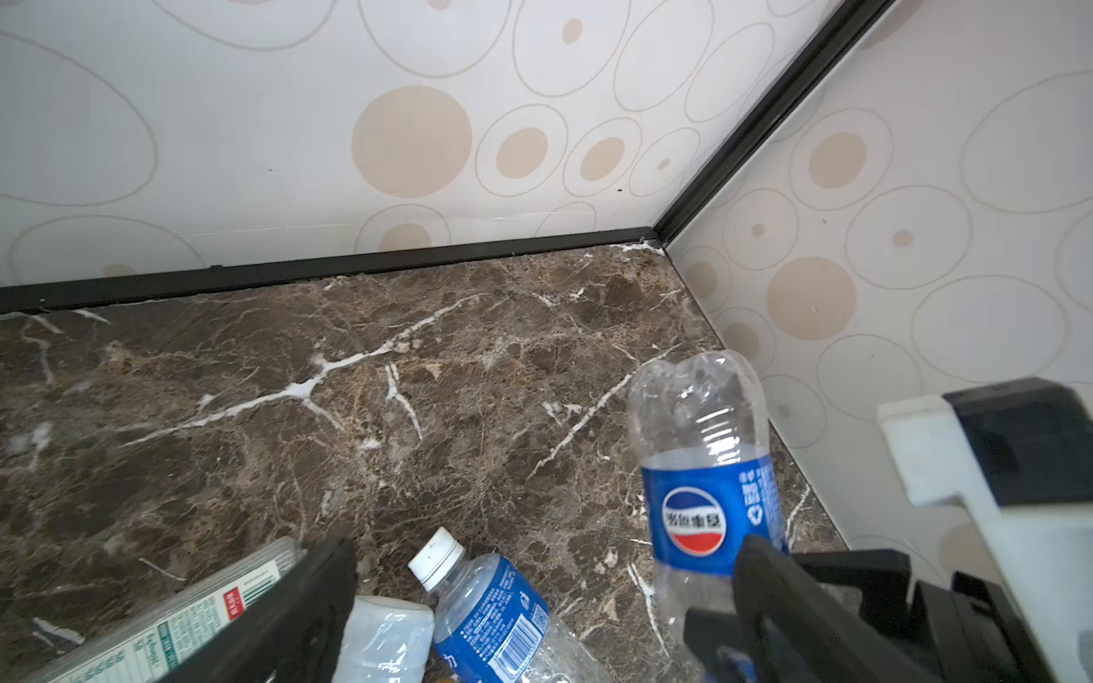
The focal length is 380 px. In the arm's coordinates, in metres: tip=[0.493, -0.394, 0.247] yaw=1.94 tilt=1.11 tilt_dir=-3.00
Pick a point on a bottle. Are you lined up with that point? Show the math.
Bottle: at (700, 437)
Spot straight below the gripper: (408, 595)
Error right in the picture ≈ 0.087 m
Error up in the picture ≈ 0.050 m
Picture right, in the arm's axes = (cos(yaw), sin(yaw)) = (cos(1.94), sin(1.94)) = (-0.361, 0.933)
Picture up, in the arm's axes = (-sin(yaw), cos(yaw)) = (-0.933, -0.361)
Move = error right · picture right + error up · picture up = 0.087 · (-0.361, 0.933) + 0.050 · (-0.933, -0.361) = (-0.078, 0.063) m
New position = tip + move = (0.493, -0.394) + (-0.078, 0.063) = (0.415, -0.331) m
Distance to move = √((-0.078)² + 0.063²) = 0.100 m
Lined up (within 0.02 m)? 0.100 ≥ 0.02, so no
